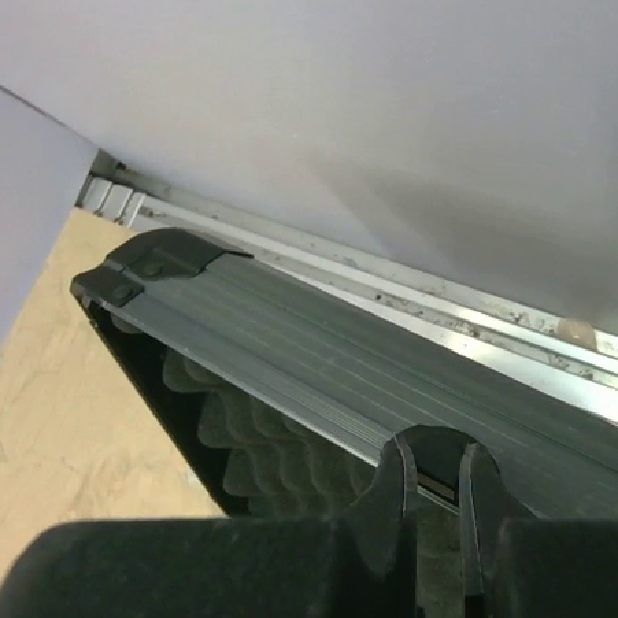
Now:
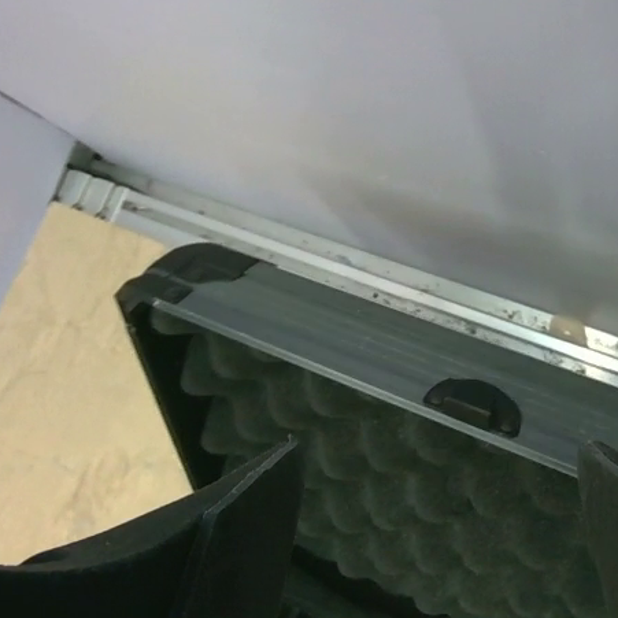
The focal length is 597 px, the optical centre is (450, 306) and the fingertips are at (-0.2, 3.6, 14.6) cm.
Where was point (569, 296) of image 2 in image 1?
[578, 298]
